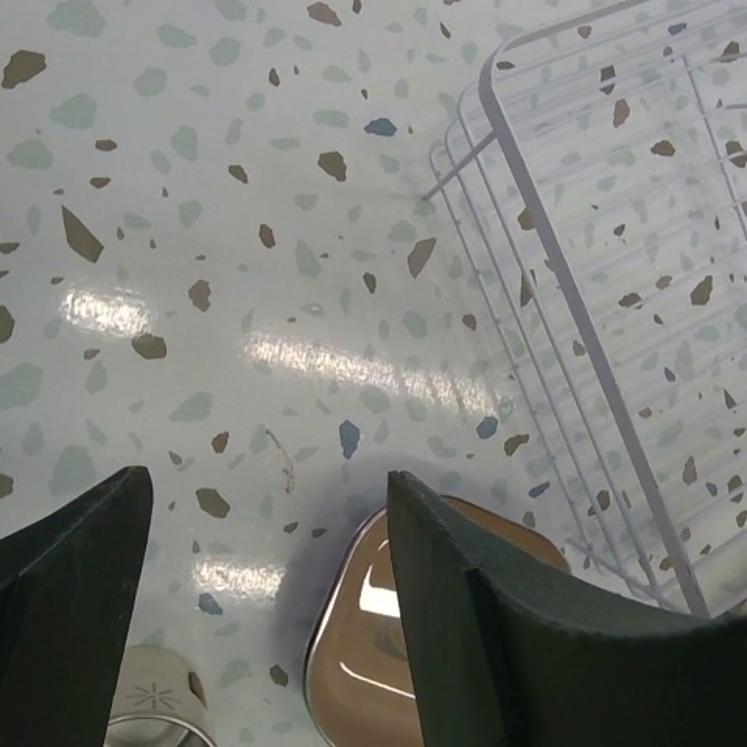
[request] How far ahead, along the approach direction, is the brown plate at pixel (358,683) from the gripper fingers (m)? Answer in a sentence.
[reply] Only counting the approach direction, the brown plate at pixel (358,683) is forward of the fingertip plane by 0.017 metres.
[request] How far must I translate sideways so my jaws align with the brown plate at pixel (358,683) (m)? Answer in a sentence.
[reply] The lateral move that lines the hand up with the brown plate at pixel (358,683) is 0.041 metres to the right.
